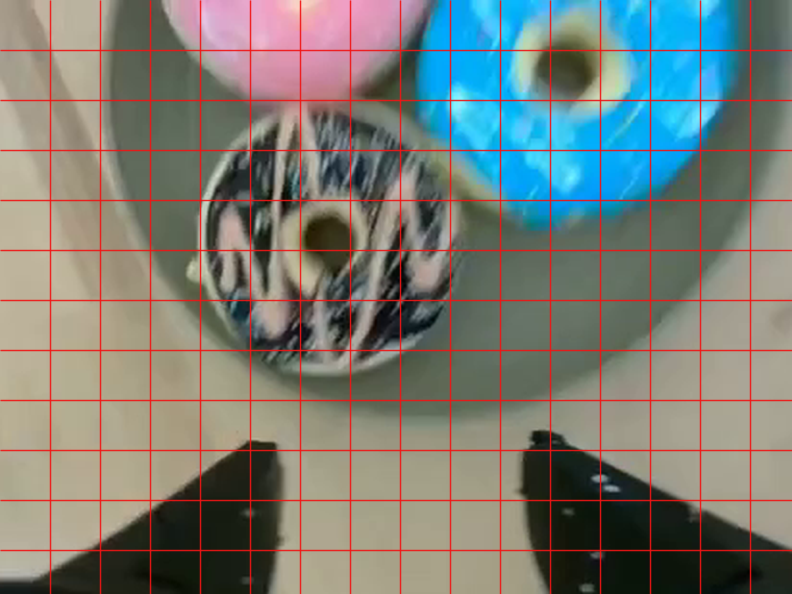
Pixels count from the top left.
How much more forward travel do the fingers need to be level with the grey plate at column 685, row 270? 8.1cm
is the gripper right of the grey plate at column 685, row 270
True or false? false
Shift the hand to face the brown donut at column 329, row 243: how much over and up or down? left 1.4cm; up 2.0cm
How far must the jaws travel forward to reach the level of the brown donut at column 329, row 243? 9.0cm
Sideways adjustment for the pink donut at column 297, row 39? left 2.3cm
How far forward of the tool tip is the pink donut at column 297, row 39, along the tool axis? 9.7cm
